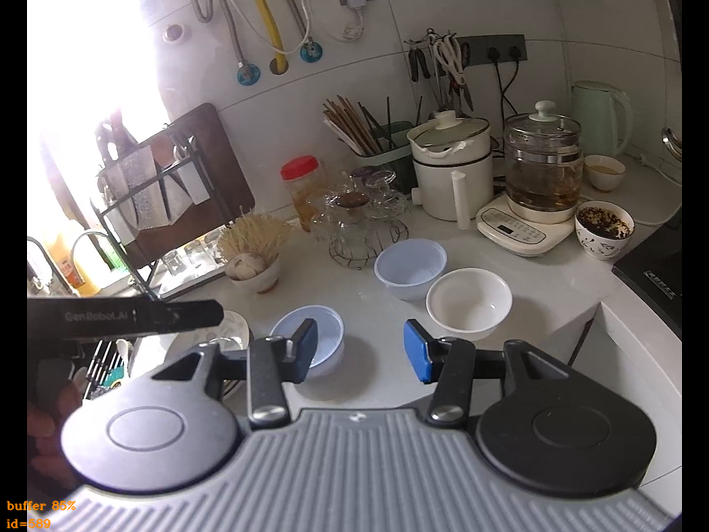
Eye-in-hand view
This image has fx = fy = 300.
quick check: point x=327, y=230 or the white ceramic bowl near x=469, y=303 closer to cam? the white ceramic bowl near x=469, y=303
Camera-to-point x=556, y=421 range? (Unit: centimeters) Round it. 5 centimeters
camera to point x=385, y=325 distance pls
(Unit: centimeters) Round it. 46 centimeters
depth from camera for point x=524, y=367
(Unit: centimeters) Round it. 7 centimeters
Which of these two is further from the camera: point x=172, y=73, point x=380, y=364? point x=172, y=73
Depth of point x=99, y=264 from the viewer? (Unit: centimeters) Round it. 80 centimeters
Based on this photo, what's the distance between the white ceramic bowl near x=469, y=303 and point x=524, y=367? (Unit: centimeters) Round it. 39 centimeters
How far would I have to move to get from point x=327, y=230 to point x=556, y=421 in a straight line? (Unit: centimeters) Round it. 54 centimeters
